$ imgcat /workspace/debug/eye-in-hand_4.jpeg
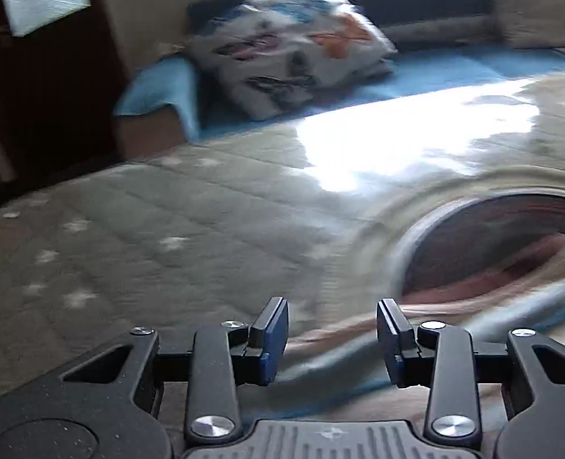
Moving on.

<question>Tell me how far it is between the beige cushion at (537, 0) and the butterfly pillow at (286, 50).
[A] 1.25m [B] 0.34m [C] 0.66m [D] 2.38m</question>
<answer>A</answer>
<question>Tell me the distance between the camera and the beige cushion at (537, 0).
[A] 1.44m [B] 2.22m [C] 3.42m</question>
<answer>A</answer>
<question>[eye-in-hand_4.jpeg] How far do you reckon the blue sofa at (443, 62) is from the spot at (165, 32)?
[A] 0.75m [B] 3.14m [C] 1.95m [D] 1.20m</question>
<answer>D</answer>
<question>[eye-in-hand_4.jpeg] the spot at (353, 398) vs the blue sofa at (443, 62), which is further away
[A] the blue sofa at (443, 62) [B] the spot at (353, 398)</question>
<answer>A</answer>
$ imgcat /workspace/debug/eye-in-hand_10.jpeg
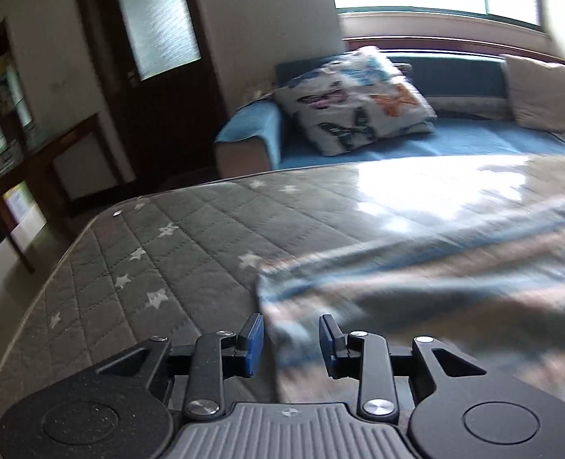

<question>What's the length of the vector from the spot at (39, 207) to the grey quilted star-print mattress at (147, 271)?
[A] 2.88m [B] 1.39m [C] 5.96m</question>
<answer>A</answer>
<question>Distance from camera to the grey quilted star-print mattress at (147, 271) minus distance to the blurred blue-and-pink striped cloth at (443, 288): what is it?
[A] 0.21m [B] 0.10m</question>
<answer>B</answer>
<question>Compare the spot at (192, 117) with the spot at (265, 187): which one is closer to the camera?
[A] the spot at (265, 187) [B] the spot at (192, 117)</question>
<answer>A</answer>
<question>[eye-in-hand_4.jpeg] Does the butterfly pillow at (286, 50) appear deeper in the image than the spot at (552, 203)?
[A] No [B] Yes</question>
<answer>B</answer>
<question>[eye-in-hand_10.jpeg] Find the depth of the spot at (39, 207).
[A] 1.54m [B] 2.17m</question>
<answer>B</answer>
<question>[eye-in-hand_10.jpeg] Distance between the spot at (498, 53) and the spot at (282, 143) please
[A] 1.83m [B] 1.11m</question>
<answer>A</answer>
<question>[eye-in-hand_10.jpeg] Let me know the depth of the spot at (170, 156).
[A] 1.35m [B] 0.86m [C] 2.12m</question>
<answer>C</answer>
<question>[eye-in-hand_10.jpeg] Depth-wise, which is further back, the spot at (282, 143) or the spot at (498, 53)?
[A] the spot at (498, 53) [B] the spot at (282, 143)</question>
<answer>A</answer>
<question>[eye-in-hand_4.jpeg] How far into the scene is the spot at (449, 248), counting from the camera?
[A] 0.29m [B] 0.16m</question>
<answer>A</answer>
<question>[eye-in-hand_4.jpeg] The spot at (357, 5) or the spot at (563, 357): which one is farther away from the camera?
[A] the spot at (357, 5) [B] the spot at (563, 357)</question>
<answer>A</answer>
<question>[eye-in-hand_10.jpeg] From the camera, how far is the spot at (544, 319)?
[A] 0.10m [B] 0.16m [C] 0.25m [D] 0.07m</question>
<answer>B</answer>
